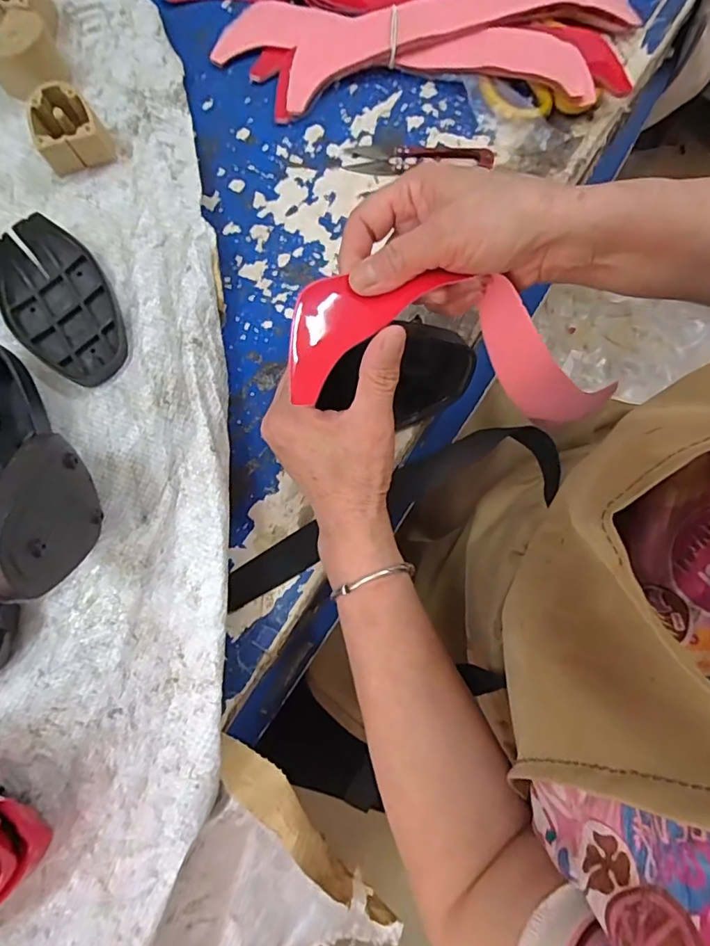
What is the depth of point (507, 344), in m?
0.27
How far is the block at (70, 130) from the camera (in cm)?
39.2
